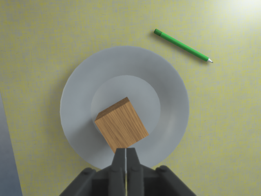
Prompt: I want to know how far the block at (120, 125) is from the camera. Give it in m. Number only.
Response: 0.238

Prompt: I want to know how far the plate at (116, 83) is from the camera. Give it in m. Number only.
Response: 0.289

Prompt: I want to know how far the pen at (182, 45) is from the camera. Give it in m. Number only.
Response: 0.288

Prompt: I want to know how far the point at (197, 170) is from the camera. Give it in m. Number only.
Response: 0.329

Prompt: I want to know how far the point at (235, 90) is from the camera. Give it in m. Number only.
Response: 0.315

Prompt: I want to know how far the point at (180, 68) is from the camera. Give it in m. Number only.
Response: 0.301

